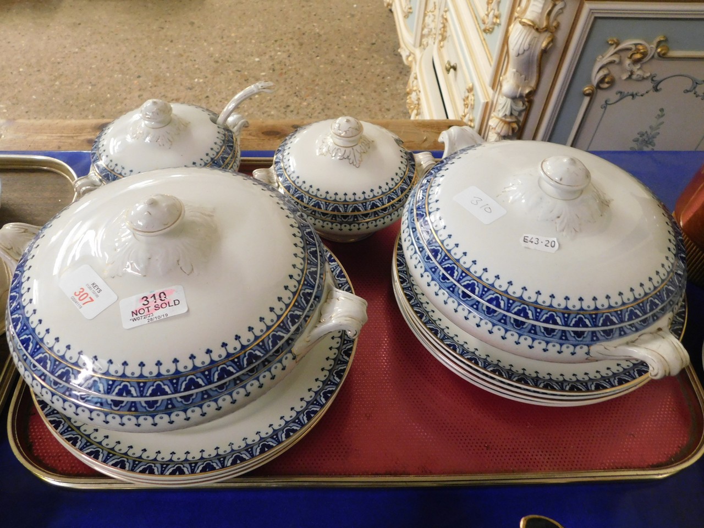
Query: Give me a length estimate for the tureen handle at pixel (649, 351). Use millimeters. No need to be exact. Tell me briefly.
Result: around 72 millimeters
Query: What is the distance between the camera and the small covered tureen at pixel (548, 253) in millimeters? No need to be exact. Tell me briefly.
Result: Around 443 millimeters.
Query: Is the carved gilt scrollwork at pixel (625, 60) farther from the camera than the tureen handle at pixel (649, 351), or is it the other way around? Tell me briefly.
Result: Probably the carved gilt scrollwork.
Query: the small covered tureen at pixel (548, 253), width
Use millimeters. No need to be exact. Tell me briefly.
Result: Roughly 219 millimeters.
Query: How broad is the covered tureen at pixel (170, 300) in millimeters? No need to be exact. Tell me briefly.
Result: Approximately 224 millimeters.
